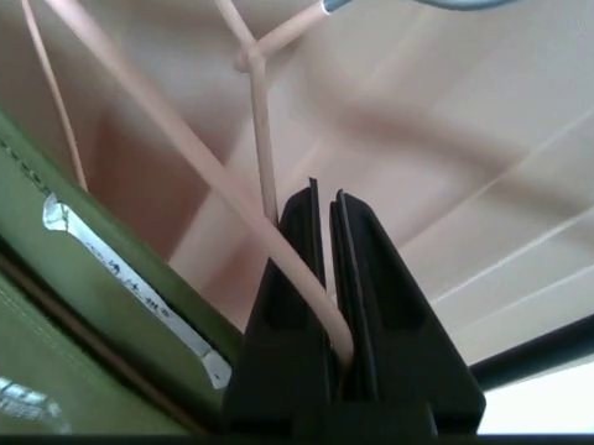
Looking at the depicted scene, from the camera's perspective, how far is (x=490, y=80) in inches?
12.99

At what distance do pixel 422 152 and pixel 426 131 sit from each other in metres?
0.03

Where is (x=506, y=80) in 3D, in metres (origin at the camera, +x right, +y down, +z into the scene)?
(0.174, -0.118, 0.330)

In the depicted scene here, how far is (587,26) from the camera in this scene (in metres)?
0.29

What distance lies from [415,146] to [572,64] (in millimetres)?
139

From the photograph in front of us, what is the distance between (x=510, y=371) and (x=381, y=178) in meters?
0.22

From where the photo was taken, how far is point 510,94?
13.43 inches

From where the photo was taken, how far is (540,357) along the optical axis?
0.26 m

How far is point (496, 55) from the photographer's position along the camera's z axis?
12.20 inches

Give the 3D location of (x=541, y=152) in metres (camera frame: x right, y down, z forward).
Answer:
(0.246, -0.071, 0.400)

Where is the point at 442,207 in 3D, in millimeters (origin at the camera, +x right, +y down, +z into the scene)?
(171, -18, 469)

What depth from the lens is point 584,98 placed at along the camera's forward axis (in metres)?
0.35

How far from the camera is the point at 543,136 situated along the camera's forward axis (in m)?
0.38

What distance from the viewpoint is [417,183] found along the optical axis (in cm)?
43.6

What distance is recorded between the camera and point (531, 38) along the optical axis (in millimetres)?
298
